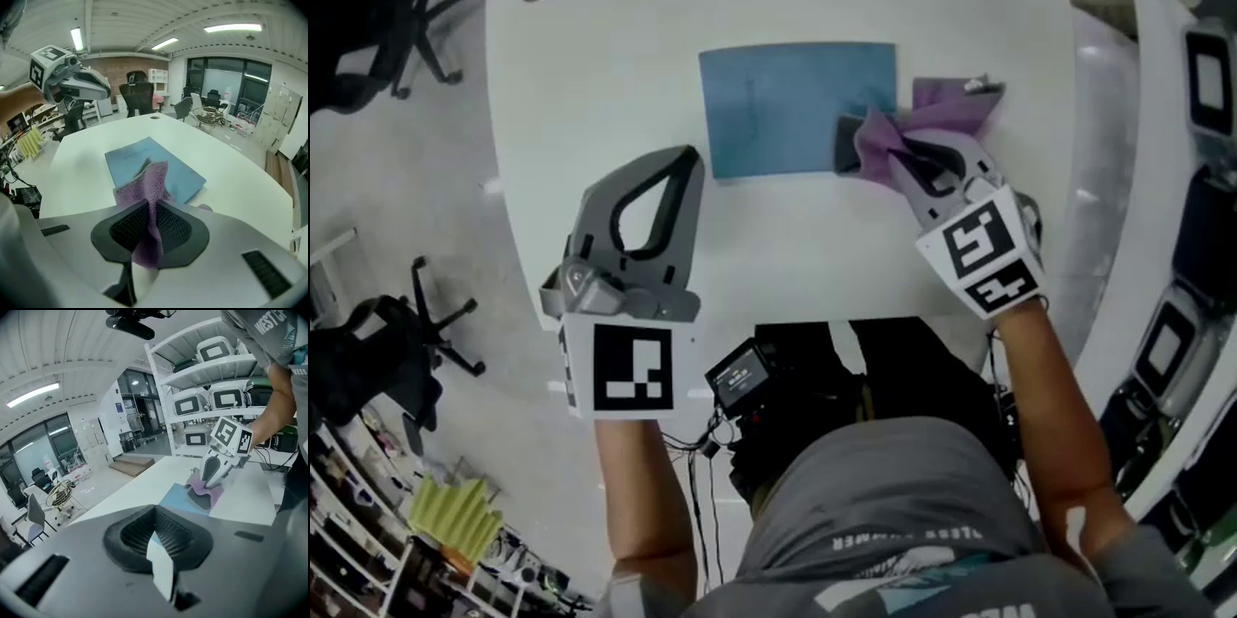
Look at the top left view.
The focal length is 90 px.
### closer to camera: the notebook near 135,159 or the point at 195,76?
notebook near 135,159

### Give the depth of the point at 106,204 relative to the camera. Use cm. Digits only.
14

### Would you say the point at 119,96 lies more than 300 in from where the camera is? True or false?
false

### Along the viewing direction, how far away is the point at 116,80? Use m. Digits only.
3.21

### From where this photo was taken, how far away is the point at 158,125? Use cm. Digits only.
41

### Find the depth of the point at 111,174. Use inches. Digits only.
7

